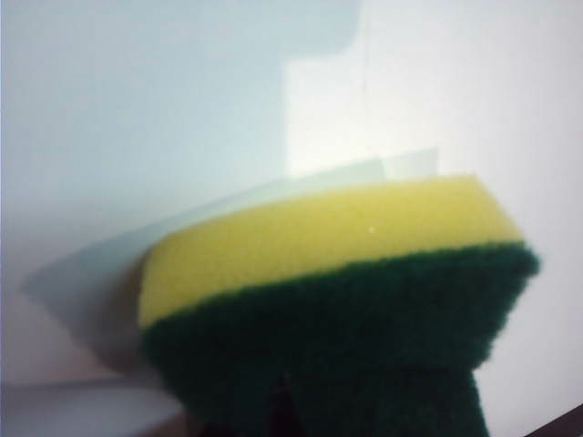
camera to the sponge at <337, 236> distance pls
The distance from the camera to the sponge at <337, 236> is 7.5 centimeters.
Can you tell if the surface at <267, 169> is more than 6 centimeters away from the camera?
Yep
How far from the camera would you say the surface at <109, 106> is?
The camera's distance to the surface at <109, 106> comes out to 6.9 centimeters.
Is the surface at <285, 157> out past 5.4 centimeters from the camera?
Yep
Along the viewing direction, how far away is the surface at <278, 312>?
Along the camera's viewing axis, the surface at <278, 312> is 6.9 centimeters out.
